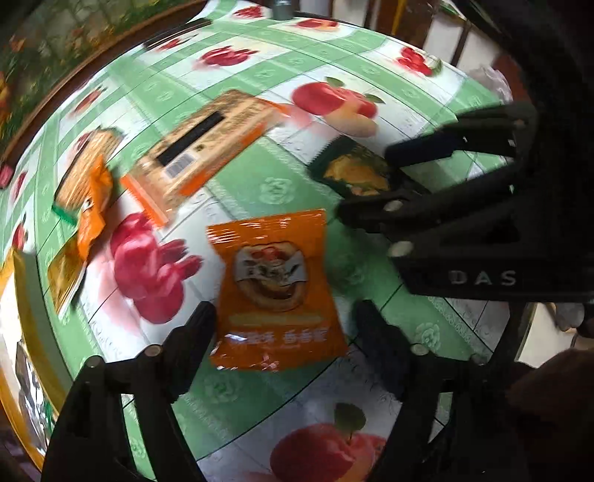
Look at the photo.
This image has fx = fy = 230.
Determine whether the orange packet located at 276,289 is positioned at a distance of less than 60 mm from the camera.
Nope
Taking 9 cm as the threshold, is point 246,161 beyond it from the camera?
Yep
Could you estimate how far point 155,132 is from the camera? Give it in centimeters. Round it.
Estimated at 17 cm.
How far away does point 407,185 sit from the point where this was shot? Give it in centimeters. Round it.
Looks like 14 cm.
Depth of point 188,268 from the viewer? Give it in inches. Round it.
Roughly 5 in.
